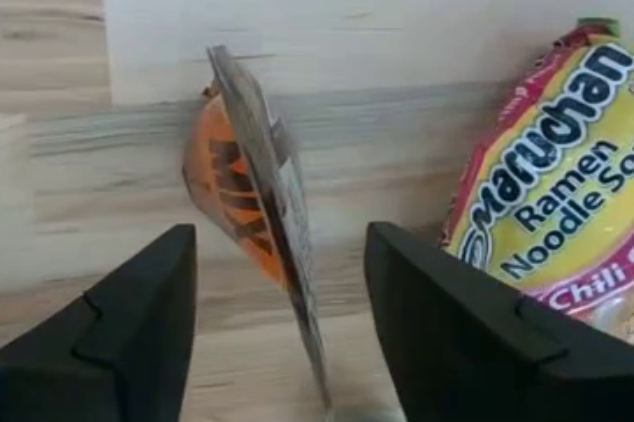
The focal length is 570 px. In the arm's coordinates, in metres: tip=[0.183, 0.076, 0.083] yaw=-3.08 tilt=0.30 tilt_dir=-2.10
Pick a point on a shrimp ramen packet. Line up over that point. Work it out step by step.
Shrimp ramen packet: pixel (617, 206)
Spot straight below the gripper: (220, 175)
Offset right in the picture ≈ 0.125 m
Offset up in the picture ≈ -0.007 m
Picture right, in the arm's axes = (cos(yaw), sin(yaw)) = (cos(-3.08), sin(-3.08)) = (-0.998, -0.062)
Picture up, in the arm's axes = (-sin(yaw), cos(yaw)) = (0.062, -0.998)
Move = offset right · picture right + offset up · picture up = 0.125 · (-0.998, -0.062) + (-0.007) · (0.062, -0.998) = (-0.125, -0.001) m
New position = tip + move = (0.183, 0.076) + (-0.125, -0.001) = (0.058, 0.075) m
Length of the move = √((-0.125)² + (-0.001)²) = 0.125 m
Lined up before the move (within 0.02 m)? 0.125 ≥ 0.02, so no
